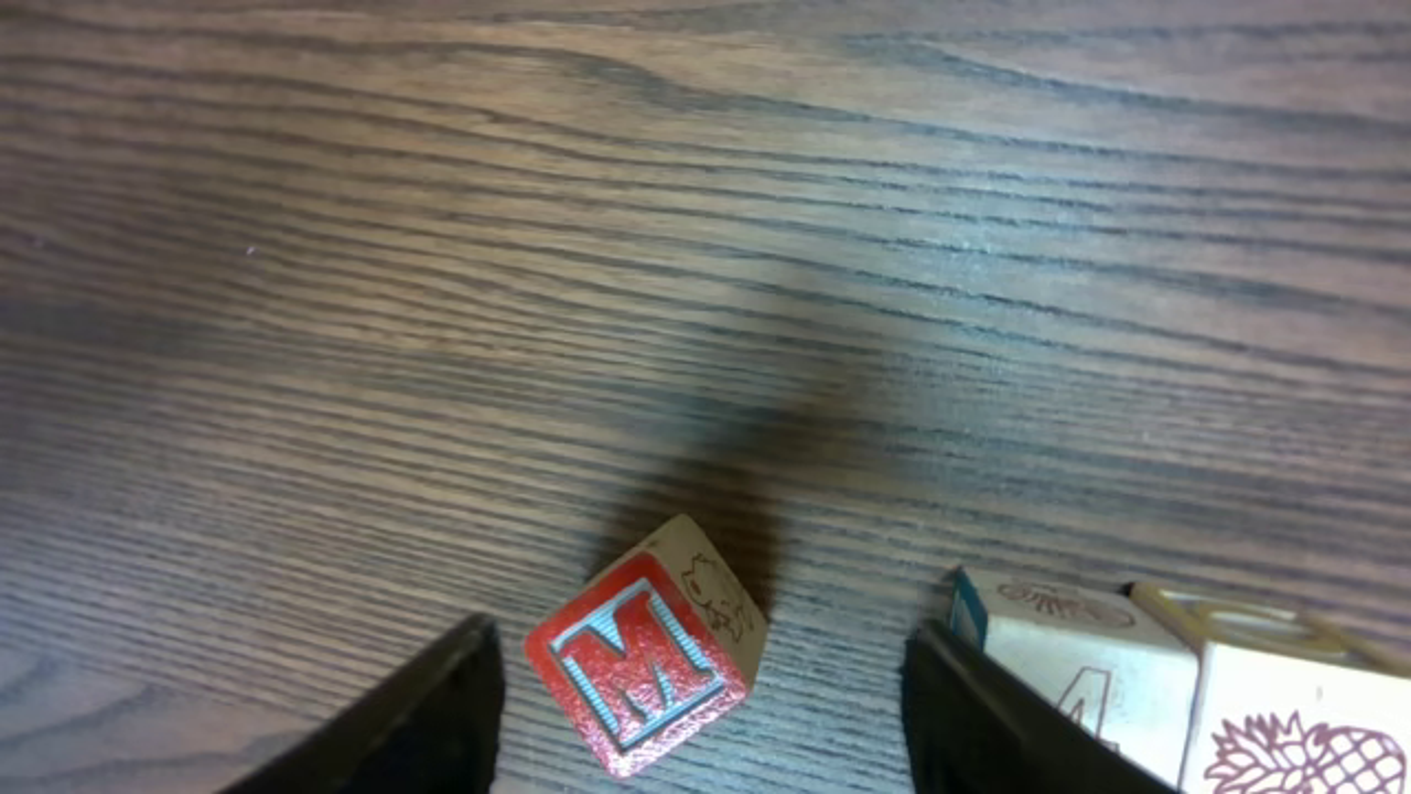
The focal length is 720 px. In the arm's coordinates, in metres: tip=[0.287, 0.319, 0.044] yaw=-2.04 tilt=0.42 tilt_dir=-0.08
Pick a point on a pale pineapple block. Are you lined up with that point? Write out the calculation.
Pale pineapple block: at (1301, 720)
Where the gripper would land: (732, 578)
Offset right in the image ≈ 0.084 m
Offset up in the image ≈ -0.011 m
Image right, in the arm's axes = (cos(yaw), sin(yaw)) = (cos(-2.04), sin(-2.04)) = (-0.452, -0.892)
Image up, in the arm's axes = (-sin(yaw), cos(yaw)) = (0.892, -0.452)
Move = offset right × image right + offset up × image up = 0.084 × (-0.452, -0.892) + (-0.011) × (0.892, -0.452) = (-0.048, -0.070) m
Goal = tip + move = (0.287, 0.319) + (-0.048, -0.070) = (0.239, 0.249) m
Distance to move = √((-0.048)² + (-0.070)²) = 0.085 m
Lined up (within 0.02 m)? 0.085 ≥ 0.02, so no
